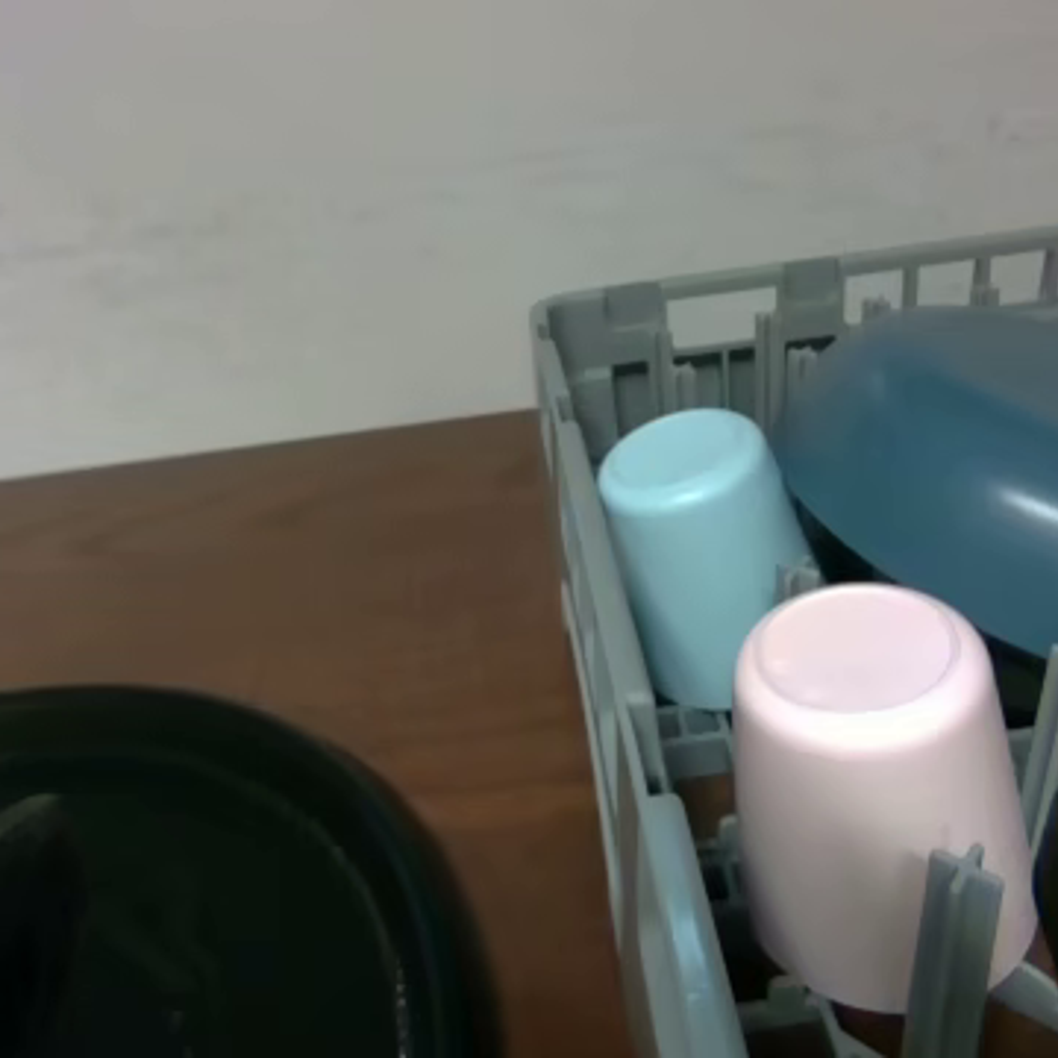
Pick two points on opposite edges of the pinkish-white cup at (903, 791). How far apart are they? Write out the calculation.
True size ≈ 6.2 cm
Edges: (737, 824), (1011, 771)
Size in pixels = √((1011 − 737)² + (824 − 771)²) = 279 px
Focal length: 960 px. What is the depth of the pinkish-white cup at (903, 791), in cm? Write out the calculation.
Depth = focal length × true size ÷ size in pixels = 960 × 6.2 ÷ 279 = 21.3 cm
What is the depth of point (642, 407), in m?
0.525
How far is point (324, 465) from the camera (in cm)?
59.5
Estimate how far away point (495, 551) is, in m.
0.484
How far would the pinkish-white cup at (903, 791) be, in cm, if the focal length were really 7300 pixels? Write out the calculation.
Depth = focal length × true size ÷ size in pixels = 7300 × 6.2 ÷ 279 = 162.2 cm
